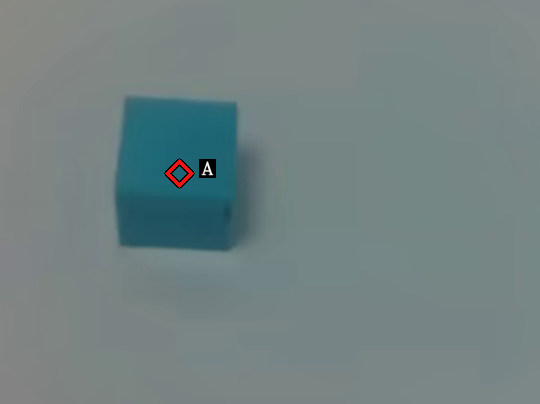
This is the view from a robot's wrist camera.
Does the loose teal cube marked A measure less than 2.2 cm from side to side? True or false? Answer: False.
